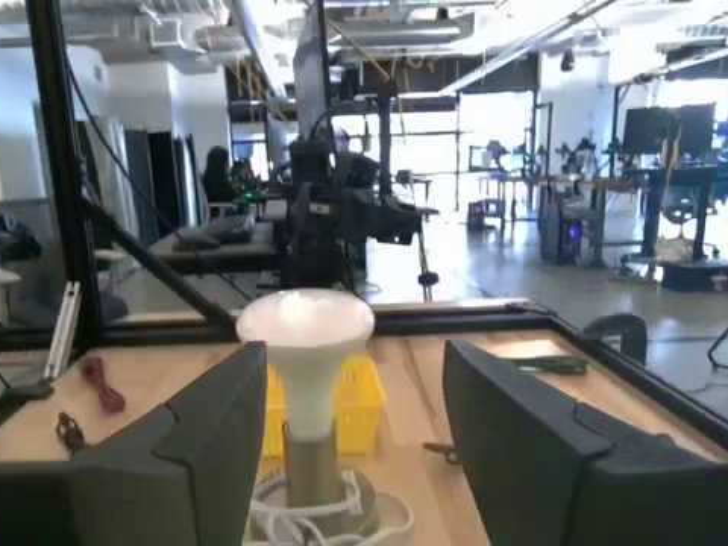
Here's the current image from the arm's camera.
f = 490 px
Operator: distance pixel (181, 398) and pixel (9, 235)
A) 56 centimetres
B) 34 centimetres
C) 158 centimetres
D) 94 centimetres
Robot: D)
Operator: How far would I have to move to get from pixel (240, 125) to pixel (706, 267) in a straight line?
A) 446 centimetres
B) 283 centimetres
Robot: A)
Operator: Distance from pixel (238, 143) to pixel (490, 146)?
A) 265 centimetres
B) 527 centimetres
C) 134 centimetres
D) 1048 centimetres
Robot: A)
